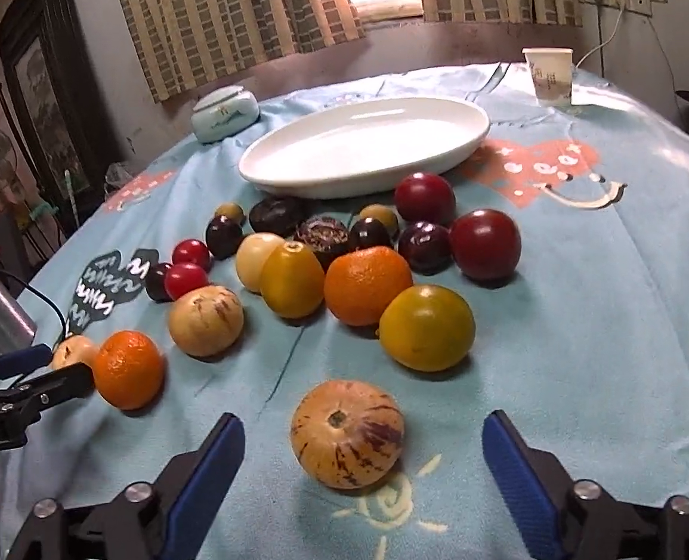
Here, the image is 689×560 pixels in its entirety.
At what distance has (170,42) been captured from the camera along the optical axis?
41.12 inches

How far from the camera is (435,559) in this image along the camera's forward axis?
0.094 meters

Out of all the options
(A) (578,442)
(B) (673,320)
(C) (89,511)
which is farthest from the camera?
(B) (673,320)

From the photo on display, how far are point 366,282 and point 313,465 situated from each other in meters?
0.087

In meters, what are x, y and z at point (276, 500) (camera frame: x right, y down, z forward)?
(-0.029, 0.087, 0.126)

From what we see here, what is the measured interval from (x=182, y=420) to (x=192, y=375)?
0.029 metres

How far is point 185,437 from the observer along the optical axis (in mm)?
159

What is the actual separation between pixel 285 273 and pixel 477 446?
0.411ft

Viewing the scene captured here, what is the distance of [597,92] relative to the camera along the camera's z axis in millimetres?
406

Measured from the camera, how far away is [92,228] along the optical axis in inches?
19.15

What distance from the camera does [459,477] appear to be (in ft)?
0.381

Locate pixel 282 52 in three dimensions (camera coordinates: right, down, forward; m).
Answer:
(-0.198, -0.710, 0.969)

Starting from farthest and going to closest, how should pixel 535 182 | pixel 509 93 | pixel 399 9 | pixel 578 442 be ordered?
pixel 399 9 > pixel 509 93 > pixel 535 182 > pixel 578 442

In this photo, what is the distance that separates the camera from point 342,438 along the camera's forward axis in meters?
0.114

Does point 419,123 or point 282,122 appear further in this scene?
point 282,122

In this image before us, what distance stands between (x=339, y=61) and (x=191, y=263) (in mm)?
1147

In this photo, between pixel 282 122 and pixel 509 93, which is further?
pixel 282 122

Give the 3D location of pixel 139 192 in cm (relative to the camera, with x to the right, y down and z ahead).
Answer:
(-34.4, -15.5, 53.7)

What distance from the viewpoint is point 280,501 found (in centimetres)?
12.5

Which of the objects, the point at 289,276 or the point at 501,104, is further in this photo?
the point at 501,104

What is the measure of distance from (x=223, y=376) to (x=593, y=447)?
182 mm

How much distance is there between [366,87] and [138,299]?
1.826 feet

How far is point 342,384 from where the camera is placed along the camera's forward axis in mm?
132
